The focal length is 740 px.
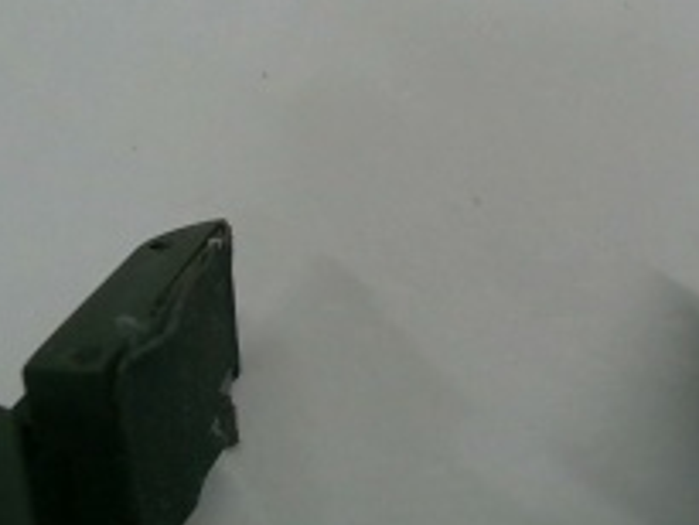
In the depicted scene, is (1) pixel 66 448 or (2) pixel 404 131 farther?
(2) pixel 404 131

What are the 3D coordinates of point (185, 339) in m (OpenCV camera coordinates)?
(-0.017, 0.008, 0.083)

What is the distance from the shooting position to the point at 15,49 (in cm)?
14.9

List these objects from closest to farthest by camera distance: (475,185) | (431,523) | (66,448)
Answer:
(66,448) < (431,523) < (475,185)

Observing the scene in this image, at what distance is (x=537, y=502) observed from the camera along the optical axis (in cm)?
10.5

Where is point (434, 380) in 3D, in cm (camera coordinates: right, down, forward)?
(1.3, 1.8, 11.4)

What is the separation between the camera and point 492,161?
13.1cm

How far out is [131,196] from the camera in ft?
0.433

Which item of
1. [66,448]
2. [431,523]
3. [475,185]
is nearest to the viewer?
[66,448]

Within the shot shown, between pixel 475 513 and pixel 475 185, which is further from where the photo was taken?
pixel 475 185

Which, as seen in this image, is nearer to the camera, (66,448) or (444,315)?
(66,448)

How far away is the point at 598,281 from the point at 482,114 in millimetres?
38

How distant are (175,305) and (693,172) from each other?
0.094 m

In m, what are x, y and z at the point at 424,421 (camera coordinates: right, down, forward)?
(0.011, 0.024, 0.111)

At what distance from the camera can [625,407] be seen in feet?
0.360

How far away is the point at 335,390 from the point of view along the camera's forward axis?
0.114 meters

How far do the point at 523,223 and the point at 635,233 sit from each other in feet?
0.063

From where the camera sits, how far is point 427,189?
12.9 centimetres

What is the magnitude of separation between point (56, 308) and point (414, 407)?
5.9 cm

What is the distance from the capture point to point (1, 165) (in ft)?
0.448

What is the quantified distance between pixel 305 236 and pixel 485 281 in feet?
0.102

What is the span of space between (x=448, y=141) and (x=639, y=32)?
48 mm

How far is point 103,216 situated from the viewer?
0.130m
